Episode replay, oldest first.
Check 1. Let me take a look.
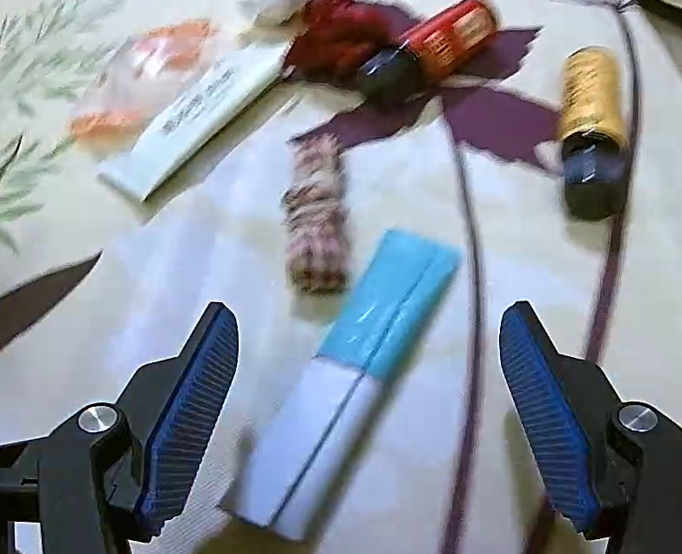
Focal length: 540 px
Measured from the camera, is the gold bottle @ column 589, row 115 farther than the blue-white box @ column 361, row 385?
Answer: yes
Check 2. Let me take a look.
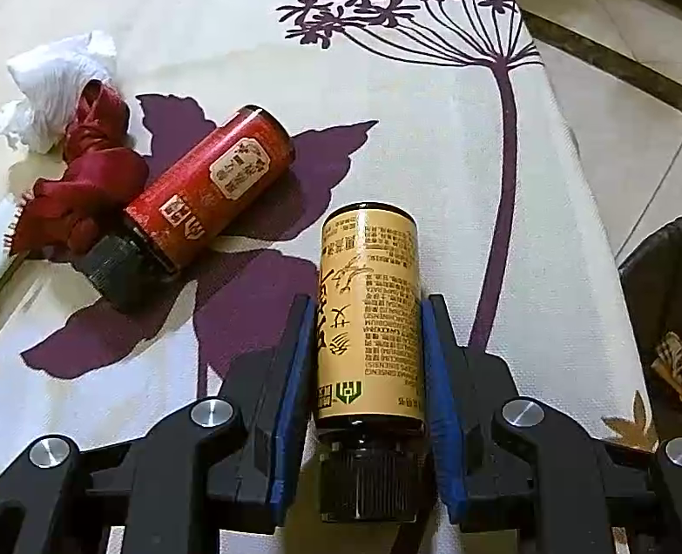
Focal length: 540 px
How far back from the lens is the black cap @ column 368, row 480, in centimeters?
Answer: 9.8
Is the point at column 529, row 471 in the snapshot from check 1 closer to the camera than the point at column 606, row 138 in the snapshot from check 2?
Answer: yes
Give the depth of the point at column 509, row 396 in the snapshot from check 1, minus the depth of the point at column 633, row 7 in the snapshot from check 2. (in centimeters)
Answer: -104.2
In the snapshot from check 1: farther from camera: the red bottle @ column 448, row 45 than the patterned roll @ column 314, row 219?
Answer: yes
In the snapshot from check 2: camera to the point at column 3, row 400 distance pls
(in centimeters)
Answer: 13.6
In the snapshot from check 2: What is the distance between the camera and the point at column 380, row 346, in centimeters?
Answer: 10.7
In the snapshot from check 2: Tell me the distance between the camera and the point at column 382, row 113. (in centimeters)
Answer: 17.7
